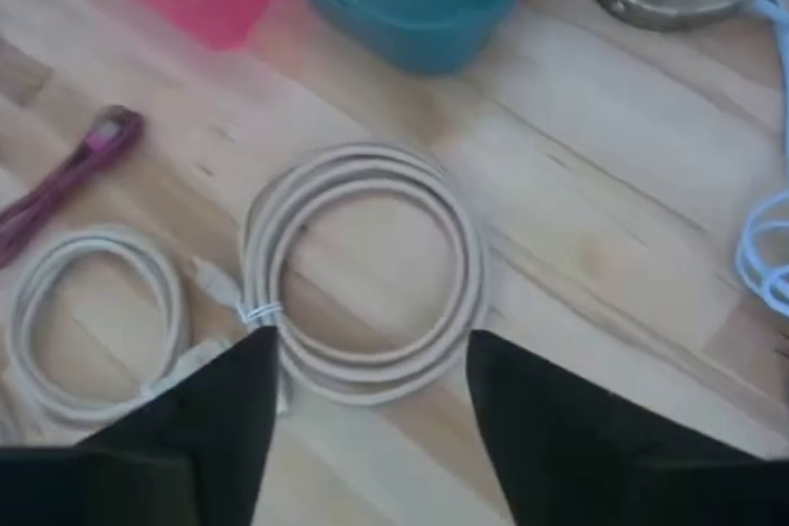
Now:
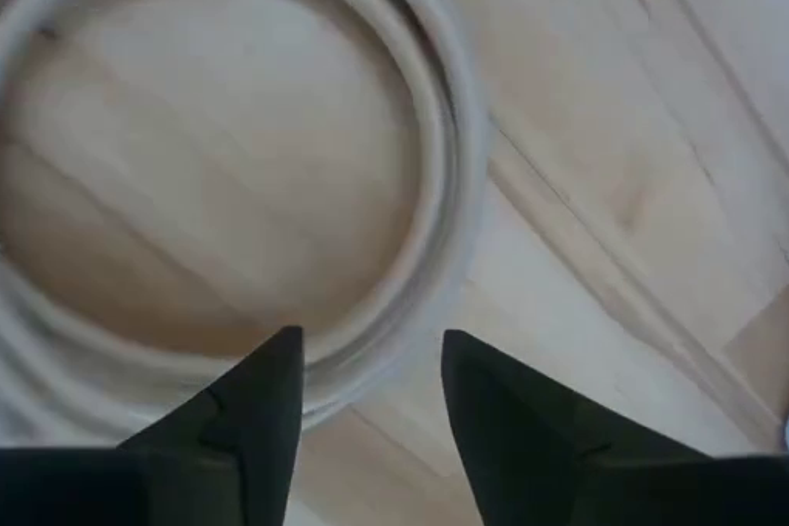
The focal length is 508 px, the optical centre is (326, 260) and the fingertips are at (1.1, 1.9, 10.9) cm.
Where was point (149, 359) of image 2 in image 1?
[341, 355]
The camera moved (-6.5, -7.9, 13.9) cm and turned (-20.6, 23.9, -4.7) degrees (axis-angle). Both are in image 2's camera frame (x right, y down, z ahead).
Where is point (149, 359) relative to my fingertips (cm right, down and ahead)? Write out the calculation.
In image 1: (341, 355)
Lens distortion: small
With the camera's turn undone = (341, 355) rotated by (20.6, -23.9, 4.7) degrees = (116, 159)
Disparity in y = 159 - 359 = -200 px
Pixels from centre = 159 - 260 = -101 px
Depth = (focal length · move down - pixels from centre · move ahead) / disparity = (508 · (-7.9) - (-101) · 13.9) / (-200) = (-4013.2 - (-1403.9)) / (-200) = -2609.3 / (-200) = 13.0 cm
Right of the camera = (x - centre x) · depth / focal length = (149 - 326) · 13.0 / 508 = -4.5 cm
Down from the camera = (y - centre y) · depth / focal length = (359 - 260) · 13.0 / 508 = 2.5 cm
Offset = (right, down, depth) - fingertips = (-4.5, 2.5, 13.0) - (1.1, 1.9, 10.9) = (-5.6, 0.6, 2.1) cm
Would closing now pinch that exact spot? no
